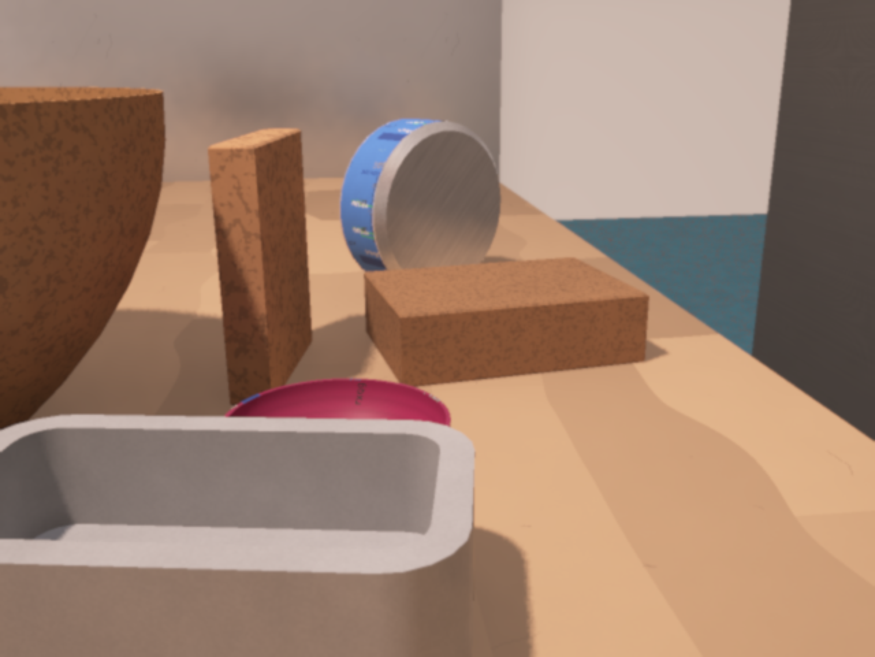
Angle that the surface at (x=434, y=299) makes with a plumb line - 90 degrees
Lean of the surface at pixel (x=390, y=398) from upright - 21 degrees
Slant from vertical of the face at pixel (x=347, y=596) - 0 degrees
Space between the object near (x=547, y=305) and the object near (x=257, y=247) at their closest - 24 mm
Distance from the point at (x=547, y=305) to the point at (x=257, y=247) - 107 mm
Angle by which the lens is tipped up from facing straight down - 72 degrees
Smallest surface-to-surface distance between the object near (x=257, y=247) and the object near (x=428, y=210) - 56 mm
